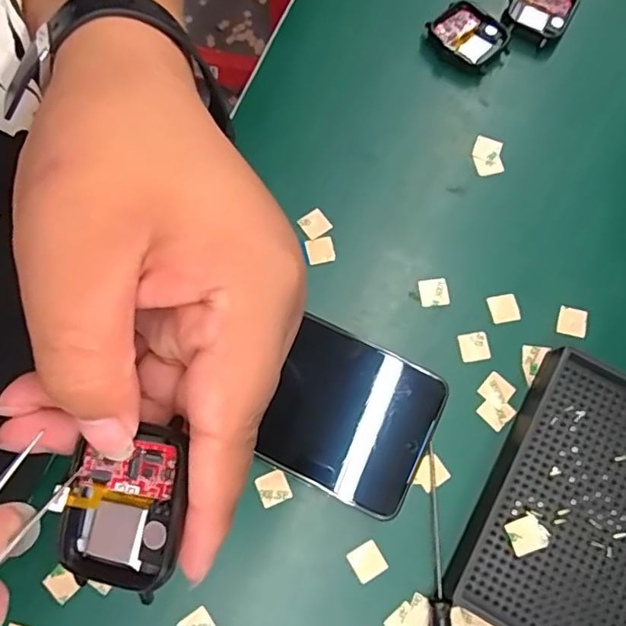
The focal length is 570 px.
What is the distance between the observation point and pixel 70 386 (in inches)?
5.30

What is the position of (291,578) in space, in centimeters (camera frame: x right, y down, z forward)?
(-1.1, 13.1, 27.9)

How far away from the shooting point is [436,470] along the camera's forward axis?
0.965ft

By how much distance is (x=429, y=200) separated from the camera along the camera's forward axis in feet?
1.097

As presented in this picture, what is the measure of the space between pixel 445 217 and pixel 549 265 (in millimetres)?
64

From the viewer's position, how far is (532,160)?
0.345 metres

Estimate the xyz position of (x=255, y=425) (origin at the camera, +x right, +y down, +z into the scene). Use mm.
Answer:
(-15, 30, 150)

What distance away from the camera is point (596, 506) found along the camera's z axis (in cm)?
27.9

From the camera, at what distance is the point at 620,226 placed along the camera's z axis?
340mm

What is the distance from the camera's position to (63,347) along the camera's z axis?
13.2 cm

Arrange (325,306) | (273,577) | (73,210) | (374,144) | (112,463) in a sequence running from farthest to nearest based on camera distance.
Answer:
(374,144)
(325,306)
(273,577)
(112,463)
(73,210)

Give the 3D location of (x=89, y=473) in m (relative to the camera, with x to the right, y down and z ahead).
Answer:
(-0.064, 0.046, 0.160)

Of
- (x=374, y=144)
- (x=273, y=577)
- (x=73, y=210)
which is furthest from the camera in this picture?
(x=374, y=144)

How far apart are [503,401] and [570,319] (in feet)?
0.203

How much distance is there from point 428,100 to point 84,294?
29.0cm

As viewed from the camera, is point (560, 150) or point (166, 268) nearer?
point (166, 268)

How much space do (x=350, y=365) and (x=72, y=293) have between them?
0.596ft

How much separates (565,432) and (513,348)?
50 mm

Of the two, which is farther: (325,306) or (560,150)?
(560,150)

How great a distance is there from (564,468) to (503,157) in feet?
0.594

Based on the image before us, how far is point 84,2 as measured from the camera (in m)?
0.177

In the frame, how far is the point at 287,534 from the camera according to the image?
0.284 m

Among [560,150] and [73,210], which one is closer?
[73,210]
